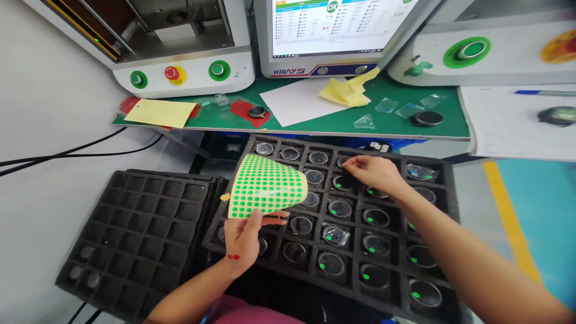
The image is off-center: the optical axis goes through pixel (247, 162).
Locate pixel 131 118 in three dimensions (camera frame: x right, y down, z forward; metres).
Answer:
(-0.344, -0.174, 0.426)

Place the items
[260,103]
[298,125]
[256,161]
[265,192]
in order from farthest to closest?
[260,103] → [298,125] → [256,161] → [265,192]

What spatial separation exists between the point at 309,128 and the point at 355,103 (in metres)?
0.119

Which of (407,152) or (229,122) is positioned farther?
(407,152)

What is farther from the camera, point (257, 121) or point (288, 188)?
point (257, 121)

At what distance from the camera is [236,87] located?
0.389 m

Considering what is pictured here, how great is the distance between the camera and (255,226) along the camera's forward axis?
18.8 centimetres

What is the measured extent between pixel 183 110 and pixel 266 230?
449 mm

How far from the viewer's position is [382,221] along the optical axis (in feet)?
1.066

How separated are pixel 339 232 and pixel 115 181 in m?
0.673

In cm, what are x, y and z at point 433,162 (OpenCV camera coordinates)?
(40.0, 0.0, 31.0)

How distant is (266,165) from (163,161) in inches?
26.16

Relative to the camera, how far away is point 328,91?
334 mm

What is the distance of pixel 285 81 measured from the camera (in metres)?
0.400

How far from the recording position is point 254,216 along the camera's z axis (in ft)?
0.644

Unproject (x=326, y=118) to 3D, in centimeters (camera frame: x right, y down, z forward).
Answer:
(17.8, -13.2, 32.7)

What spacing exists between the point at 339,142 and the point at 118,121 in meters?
0.936

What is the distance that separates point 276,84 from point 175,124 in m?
0.313

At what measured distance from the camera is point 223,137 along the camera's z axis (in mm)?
952

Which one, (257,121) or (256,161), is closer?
(256,161)

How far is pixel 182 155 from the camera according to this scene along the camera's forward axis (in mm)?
856

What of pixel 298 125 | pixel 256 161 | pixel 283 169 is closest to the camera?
pixel 283 169

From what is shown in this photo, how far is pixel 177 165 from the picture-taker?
0.830 m
